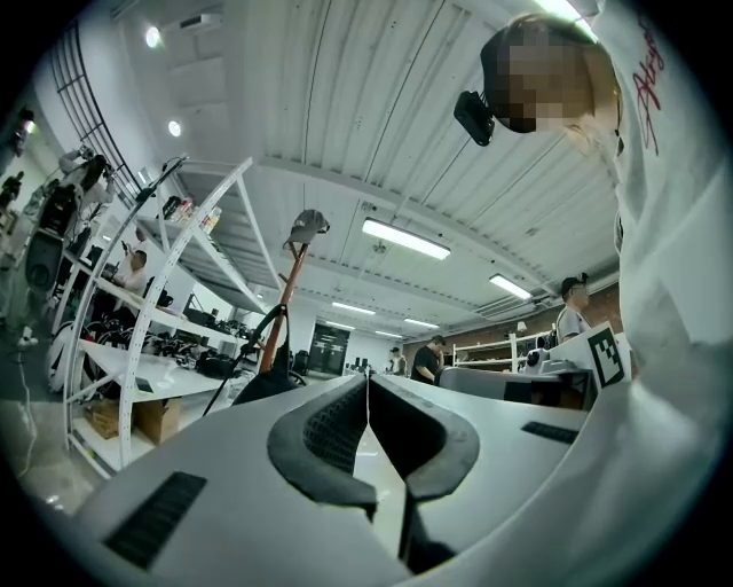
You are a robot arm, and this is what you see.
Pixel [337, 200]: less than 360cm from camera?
Yes.
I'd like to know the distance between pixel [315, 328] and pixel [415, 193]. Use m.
I get 4.681m.
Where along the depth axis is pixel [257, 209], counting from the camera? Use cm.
It's roughly 232.6cm from the lens.
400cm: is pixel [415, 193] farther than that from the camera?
No.
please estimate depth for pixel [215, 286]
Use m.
1.339m or so.
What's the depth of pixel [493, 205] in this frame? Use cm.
Its depth is about 167.7cm.
